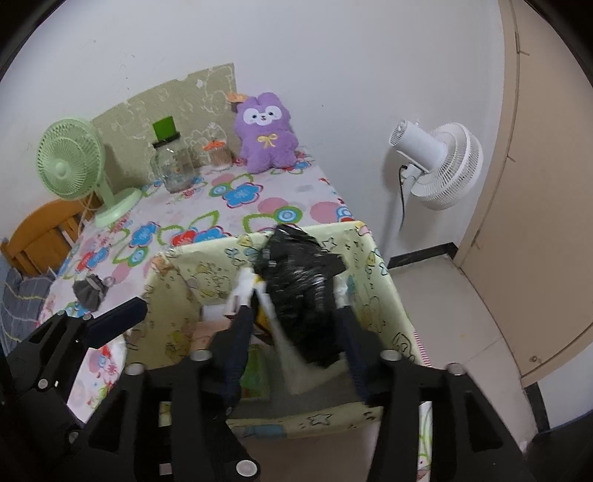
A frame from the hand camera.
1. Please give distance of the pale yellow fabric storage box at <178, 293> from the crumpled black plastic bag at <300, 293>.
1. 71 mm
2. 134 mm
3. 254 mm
2.
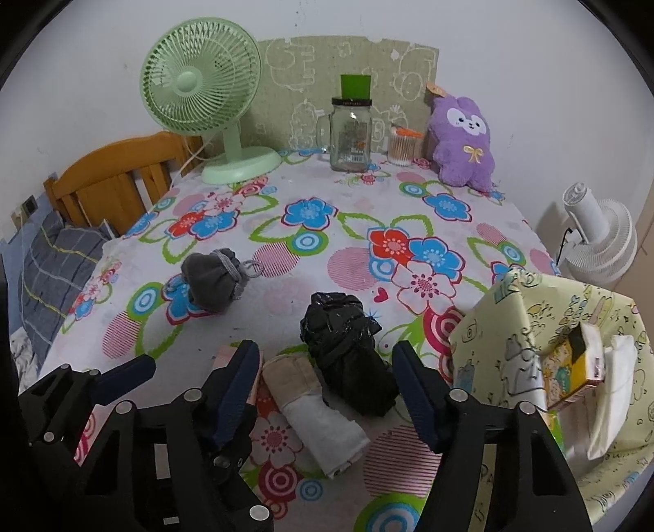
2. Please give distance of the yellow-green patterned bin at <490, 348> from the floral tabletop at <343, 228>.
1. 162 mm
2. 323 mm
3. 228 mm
3.
